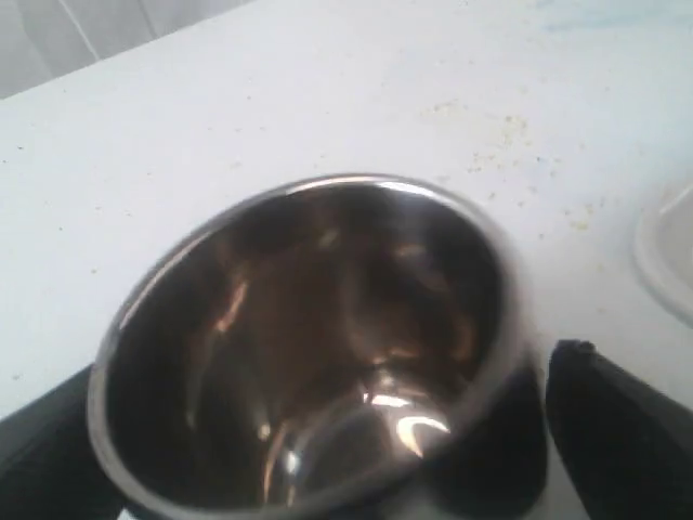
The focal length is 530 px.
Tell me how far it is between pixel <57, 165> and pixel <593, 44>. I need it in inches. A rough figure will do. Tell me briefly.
About 12 inches apart.

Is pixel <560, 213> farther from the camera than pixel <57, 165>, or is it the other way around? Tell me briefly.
pixel <57, 165>

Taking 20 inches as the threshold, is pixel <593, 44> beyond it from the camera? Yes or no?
No

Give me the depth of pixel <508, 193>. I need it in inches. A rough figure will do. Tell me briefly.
The camera is 8 inches from pixel <508, 193>.

